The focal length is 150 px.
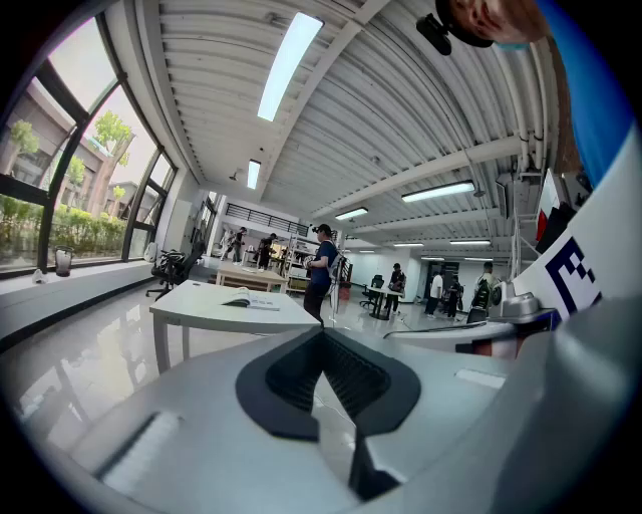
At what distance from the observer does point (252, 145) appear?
218.6 centimetres

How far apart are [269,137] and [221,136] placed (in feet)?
3.031

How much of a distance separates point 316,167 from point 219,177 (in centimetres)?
291.7

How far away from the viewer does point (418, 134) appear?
1.376 m

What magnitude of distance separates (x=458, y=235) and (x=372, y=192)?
3749 millimetres

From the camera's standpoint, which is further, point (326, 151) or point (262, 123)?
point (326, 151)

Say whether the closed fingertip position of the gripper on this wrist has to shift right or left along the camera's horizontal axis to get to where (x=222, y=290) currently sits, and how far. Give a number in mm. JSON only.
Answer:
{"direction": "left", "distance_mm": 672}

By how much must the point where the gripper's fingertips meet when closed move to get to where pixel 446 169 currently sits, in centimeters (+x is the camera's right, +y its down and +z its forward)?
(178.5, -124.9, 146.8)

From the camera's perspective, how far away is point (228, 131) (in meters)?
1.827

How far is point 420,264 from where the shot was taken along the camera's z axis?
577.1cm

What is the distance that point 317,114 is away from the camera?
1.491 m

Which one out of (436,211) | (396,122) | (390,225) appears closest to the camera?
(396,122)

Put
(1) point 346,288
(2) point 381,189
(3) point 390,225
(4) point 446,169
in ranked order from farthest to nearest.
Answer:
(1) point 346,288, (3) point 390,225, (2) point 381,189, (4) point 446,169

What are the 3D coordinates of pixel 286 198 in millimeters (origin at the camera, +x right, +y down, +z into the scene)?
(-1009, -1717, 4428)

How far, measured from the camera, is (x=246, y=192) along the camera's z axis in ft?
14.163

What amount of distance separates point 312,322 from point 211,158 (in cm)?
391.6

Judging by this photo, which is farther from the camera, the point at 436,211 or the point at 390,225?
the point at 390,225

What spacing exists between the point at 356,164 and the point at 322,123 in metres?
0.941

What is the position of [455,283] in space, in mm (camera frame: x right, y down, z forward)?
(5044, 1093, 4404)

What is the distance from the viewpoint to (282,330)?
2.203 ft

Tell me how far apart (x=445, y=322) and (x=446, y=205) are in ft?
12.001

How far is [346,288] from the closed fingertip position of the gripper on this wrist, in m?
5.579

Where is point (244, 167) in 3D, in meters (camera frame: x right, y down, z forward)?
(-1.699, -1.974, 2.945)

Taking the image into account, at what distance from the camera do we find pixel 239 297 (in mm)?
742

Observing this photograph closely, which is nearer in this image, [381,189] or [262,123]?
[262,123]

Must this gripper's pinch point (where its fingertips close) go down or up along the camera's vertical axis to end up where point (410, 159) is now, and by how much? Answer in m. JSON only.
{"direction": "up", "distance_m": 1.496}

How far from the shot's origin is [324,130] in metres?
1.732
